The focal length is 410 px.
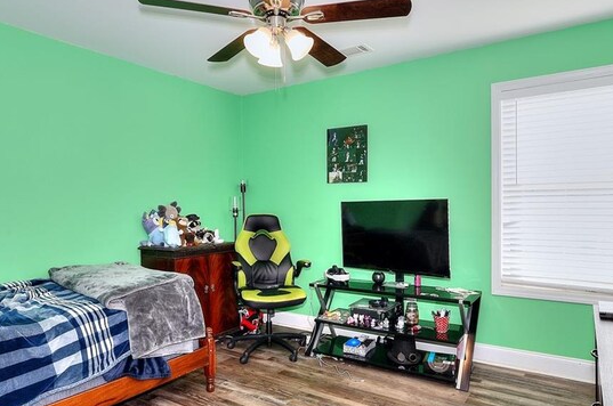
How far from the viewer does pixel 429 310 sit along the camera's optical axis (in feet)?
11.9

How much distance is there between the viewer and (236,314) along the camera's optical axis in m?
4.11

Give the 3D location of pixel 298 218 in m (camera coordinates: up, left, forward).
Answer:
(-0.17, 0.09, 4.40)

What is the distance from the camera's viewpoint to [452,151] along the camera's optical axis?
3528mm

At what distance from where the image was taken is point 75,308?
2.23 m

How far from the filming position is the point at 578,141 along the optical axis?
309cm

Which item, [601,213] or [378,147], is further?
[378,147]

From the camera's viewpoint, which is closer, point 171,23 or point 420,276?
point 171,23

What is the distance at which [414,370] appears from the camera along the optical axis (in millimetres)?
3093

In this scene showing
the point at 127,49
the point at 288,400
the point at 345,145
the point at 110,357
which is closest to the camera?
the point at 110,357

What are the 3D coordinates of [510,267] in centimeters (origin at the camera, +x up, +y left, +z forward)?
(-52, -163, 332)

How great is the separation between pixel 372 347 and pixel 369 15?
2634 millimetres

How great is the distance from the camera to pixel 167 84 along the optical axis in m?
3.98

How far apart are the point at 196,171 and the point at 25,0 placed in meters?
2.06

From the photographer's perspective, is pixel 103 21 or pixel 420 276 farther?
pixel 420 276

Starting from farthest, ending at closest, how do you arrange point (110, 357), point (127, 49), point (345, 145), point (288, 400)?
point (345, 145)
point (127, 49)
point (288, 400)
point (110, 357)

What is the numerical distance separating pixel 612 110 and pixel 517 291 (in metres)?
1.45

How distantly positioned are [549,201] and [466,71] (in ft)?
4.05

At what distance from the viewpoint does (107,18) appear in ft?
9.21

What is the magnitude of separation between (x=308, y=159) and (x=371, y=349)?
1982 millimetres

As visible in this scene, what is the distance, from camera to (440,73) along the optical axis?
359cm

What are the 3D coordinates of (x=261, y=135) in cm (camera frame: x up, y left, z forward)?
(77, 51, 466)

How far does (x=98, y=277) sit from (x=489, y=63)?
11.0ft
